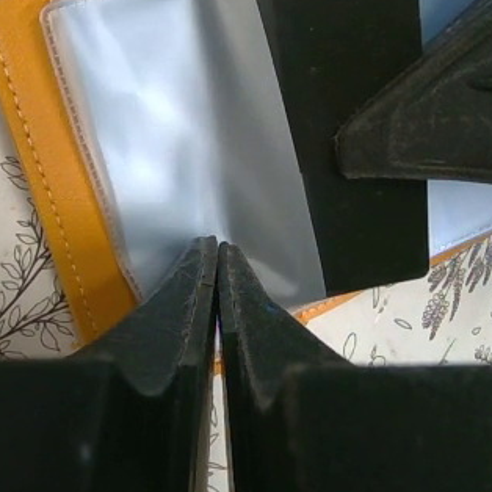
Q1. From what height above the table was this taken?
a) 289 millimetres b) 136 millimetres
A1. b) 136 millimetres

